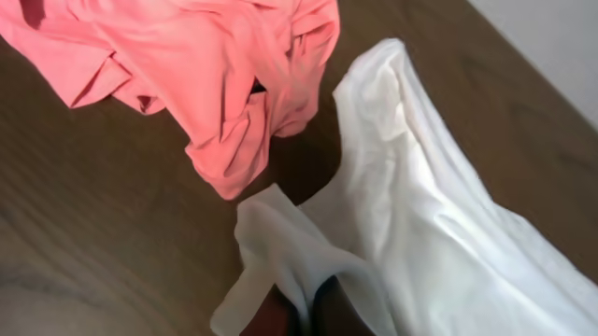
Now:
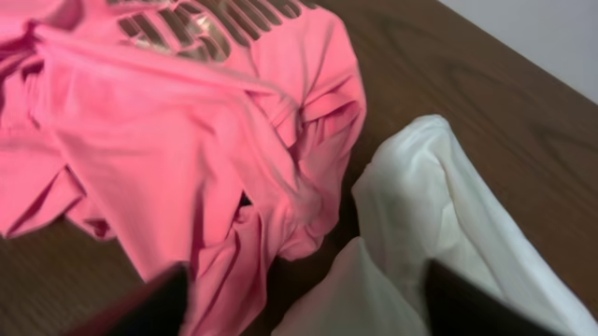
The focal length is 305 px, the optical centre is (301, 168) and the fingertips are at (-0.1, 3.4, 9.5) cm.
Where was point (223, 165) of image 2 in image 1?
[239, 60]
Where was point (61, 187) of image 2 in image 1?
[109, 71]
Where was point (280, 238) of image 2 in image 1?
[280, 117]
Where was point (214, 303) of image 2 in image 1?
[233, 160]
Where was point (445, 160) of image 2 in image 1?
[399, 73]
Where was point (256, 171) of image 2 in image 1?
[264, 66]
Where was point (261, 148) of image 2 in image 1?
[267, 50]
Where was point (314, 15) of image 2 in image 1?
out of view
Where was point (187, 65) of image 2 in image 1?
out of view
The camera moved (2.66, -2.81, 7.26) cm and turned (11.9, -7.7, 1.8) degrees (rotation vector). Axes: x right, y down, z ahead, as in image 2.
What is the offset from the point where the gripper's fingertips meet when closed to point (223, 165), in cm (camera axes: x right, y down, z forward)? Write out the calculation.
In image 1: (239, 60)
Lens distortion: small
Corrected for the turn = (239, 60) rotated by (-11.9, 7.7, -1.8) degrees = (281, 130)
Disparity in x = 281 − 223 = 58 px
Pixels from centre = 281 − 301 = -20 px
Depth = (focal length × move right − pixels from centre × move ahead) ÷ disparity = (305 × 2.66 − (-20) × 7.26) ÷ 58 = (811.3 − (-145.2)) ÷ 58 = 956.5 ÷ 58 = 16.5 cm
Right of the camera = (x − centre x) × depth ÷ focal length = (223 − 301) × 16.5 ÷ 305 = -4.2 cm
Down from the camera = (y − centre y) × depth ÷ focal length = (165 − 168) × 16.5 ÷ 305 = -0.2 cm
From the fingertips = (right, down, depth) − fingertips = (-4.2, -0.2, 16.5) − (-0.1, 3.4, 9.5) = (-4.1, -3.6, 7.0) cm
Between the fingers? no
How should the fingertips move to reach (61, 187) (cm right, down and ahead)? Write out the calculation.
In image 1: (109, 71)
Lens distortion: small
Corrected for the turn = (109, 71) rotated by (-11.9, 7.7, -1.8) degrees = (166, 146)
Disparity in x = 166 − 61 = 105 px
Pixels from centre = 166 − 301 = -135 px
Depth = (focal length × move right − pixels from centre × move ahead) ÷ disparity = (305 × 2.66 − (-135) × 7.26) ÷ 105 = (811.3 − (-980.1)) ÷ 105 = 1791.4 ÷ 105 = 17.1 cm
Right of the camera ≈ -13.7 cm
Down from the camera ≈ 1.0 cm
From the fingertips = (right, down, depth) − fingertips = (-13.7, 1.0, 17.1) − (-0.1, 3.4, 9.5) = (-13.6, -2.4, 7.6) cm
Between the fingers? no
